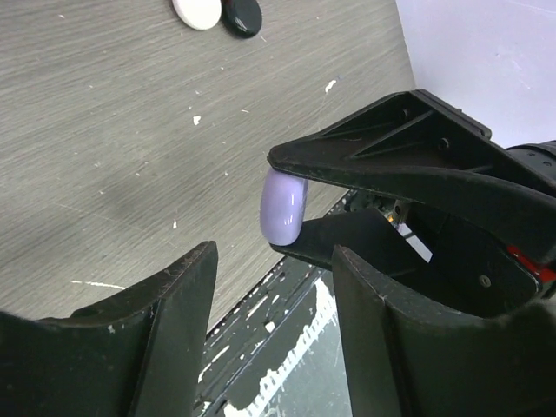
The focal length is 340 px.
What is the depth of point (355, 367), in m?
0.104
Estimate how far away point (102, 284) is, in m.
0.278
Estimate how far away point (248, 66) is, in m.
0.385
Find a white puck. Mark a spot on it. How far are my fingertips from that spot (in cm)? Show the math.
Where the fingertips would meet: pixel (273, 248), depth ~ 14.9 cm
White puck: pixel (200, 15), depth ~ 32.4 cm
Ahead = object depth - fingertip depth = 32.4 - 14.9 = 17.5 cm
Right of the fingertips ~ -7.3 cm
Down from the fingertips ~ -20.4 cm
Distance = sqrt(ahead**2 + right**2 + down**2) = sqrt(17.5**2 + (-7.3)**2 + (-20.4)**2) = 27.9 cm
